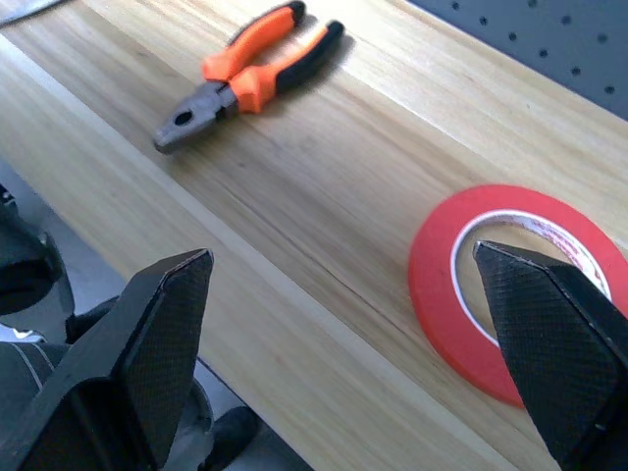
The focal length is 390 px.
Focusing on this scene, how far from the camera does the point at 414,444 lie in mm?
159

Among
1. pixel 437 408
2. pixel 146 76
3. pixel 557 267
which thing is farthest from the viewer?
pixel 146 76

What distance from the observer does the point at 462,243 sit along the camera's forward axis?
0.667ft

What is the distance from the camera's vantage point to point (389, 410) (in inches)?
6.49

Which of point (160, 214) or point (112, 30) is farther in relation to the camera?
point (112, 30)

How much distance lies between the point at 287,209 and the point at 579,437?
16.1 centimetres

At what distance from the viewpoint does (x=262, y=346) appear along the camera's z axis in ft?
0.567

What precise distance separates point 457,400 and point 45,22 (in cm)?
35.2

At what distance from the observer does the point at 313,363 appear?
0.171m

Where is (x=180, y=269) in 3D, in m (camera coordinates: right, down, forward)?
(-0.028, 0.008, 0.083)

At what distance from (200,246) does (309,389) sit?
86 millimetres

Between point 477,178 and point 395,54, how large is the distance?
4.53 inches

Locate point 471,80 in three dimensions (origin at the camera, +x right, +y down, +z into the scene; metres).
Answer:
(0.112, -0.105, 0.265)

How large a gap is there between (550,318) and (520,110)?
225 mm

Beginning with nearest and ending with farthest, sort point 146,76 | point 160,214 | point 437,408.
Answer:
point 437,408, point 160,214, point 146,76

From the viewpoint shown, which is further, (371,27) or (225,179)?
(371,27)

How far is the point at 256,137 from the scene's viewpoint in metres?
0.229

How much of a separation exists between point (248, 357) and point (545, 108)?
0.245 metres

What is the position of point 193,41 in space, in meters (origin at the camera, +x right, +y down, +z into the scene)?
(-0.081, -0.135, 0.271)

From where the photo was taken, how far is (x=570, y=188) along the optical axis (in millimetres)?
223

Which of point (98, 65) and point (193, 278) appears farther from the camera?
point (98, 65)

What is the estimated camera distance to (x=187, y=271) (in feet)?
0.279

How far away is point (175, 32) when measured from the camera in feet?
0.900
